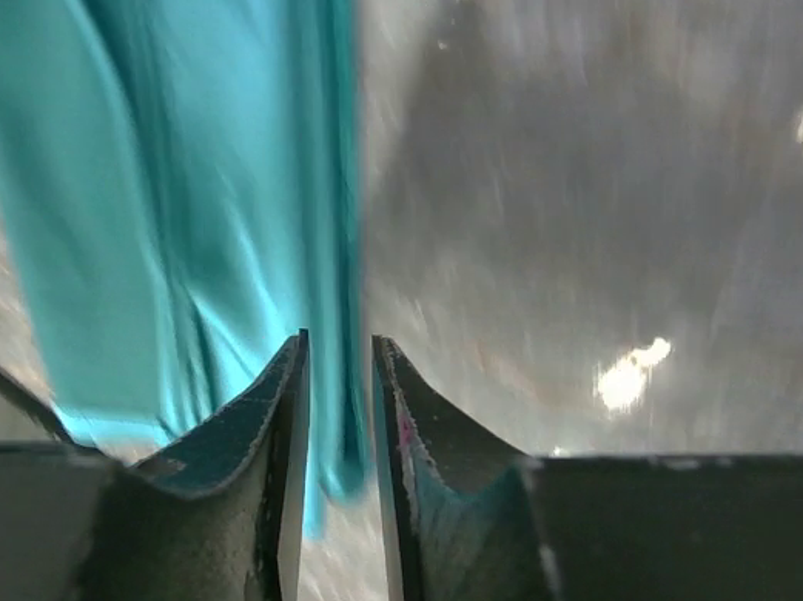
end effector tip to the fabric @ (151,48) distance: 11.1 cm
